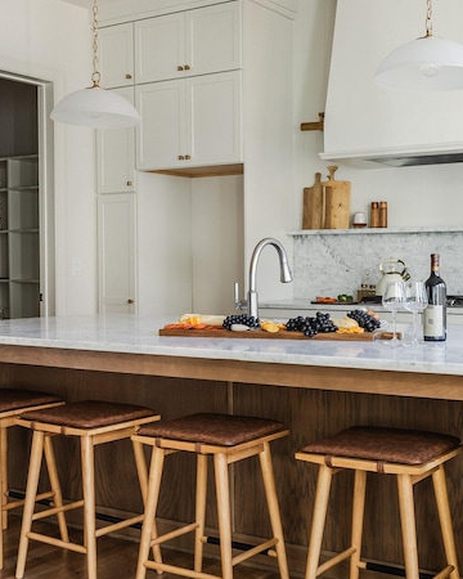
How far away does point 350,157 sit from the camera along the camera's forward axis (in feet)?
16.8

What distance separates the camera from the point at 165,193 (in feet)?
20.2

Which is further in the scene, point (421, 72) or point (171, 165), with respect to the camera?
point (171, 165)

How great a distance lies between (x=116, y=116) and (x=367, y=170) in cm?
225

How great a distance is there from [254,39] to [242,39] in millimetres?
97

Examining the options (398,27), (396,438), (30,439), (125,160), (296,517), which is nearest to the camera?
(396,438)

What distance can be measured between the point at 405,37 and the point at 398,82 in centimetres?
186

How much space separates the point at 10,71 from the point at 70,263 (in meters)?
1.30

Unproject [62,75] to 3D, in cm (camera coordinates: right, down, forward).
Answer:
(-113, -144, 598)

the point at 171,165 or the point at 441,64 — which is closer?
the point at 441,64

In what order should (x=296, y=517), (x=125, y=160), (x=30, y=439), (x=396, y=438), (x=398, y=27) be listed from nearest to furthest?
(x=396, y=438)
(x=296, y=517)
(x=30, y=439)
(x=398, y=27)
(x=125, y=160)

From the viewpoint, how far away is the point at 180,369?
2.83 metres

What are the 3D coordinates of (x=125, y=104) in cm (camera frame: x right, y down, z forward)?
(-44, -77, 368)

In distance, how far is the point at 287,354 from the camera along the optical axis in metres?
2.49

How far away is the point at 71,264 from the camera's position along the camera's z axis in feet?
19.9

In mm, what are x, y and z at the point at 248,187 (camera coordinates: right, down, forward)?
(110, -639, 5481)

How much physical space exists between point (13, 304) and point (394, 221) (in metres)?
3.02

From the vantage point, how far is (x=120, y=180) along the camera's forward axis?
238 inches

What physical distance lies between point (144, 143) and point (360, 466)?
155 inches

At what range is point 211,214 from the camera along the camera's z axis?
20.6 feet

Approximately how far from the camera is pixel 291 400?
3.05 meters

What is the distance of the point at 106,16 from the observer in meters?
6.03

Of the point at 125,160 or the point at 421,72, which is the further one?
the point at 125,160
